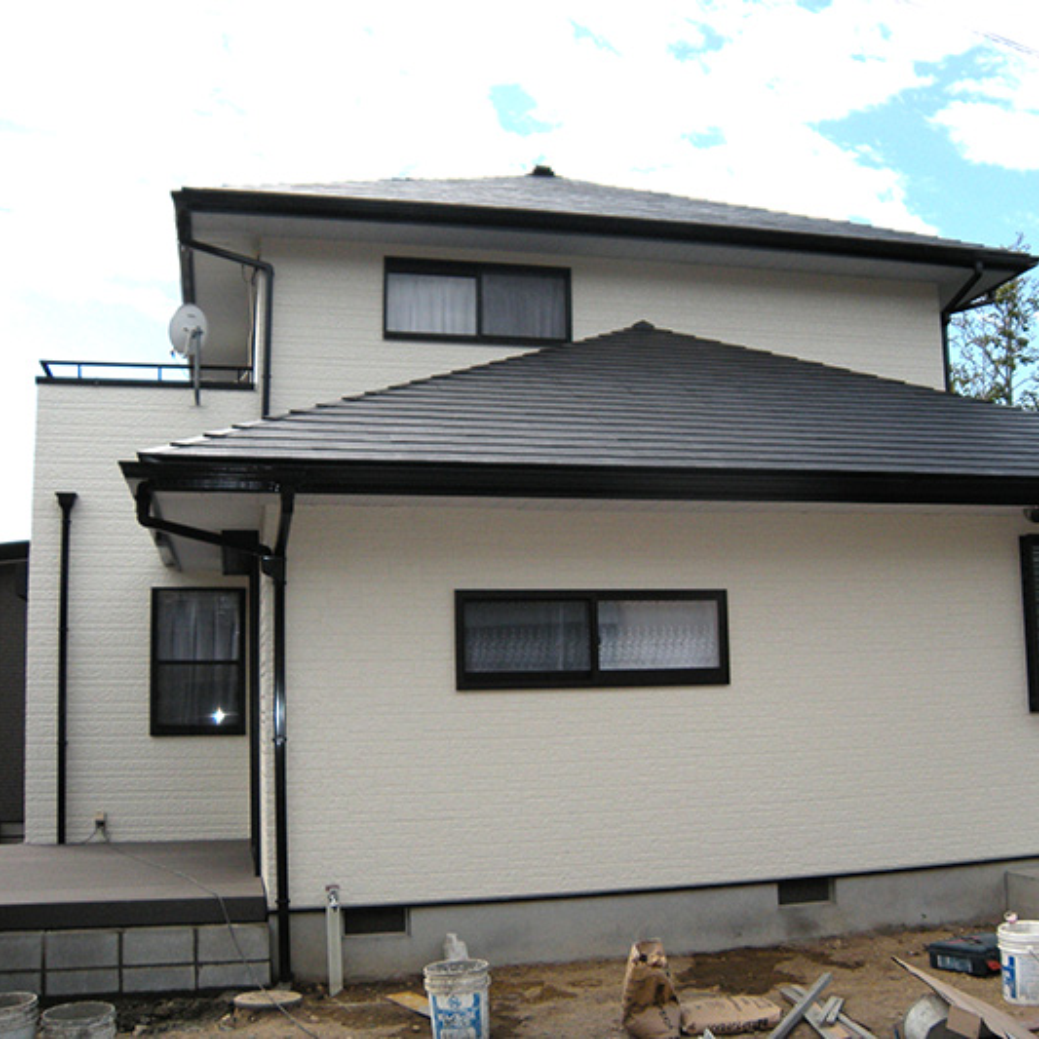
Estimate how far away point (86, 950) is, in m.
7.131
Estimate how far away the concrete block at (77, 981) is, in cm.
718.4
